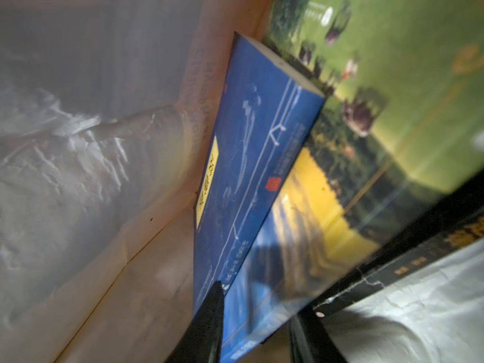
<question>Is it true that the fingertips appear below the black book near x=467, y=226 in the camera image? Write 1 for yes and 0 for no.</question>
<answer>1.</answer>
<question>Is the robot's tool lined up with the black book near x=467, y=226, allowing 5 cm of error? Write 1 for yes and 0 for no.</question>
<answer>0</answer>
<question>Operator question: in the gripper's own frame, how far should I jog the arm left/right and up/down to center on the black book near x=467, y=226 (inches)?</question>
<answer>3.8 in to the right, 1.1 in up.</answer>
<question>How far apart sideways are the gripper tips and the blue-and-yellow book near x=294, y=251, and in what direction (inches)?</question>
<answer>0.6 in to the right.</answer>
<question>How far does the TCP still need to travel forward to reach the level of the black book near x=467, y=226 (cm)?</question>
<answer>About 1.1 cm.</answer>
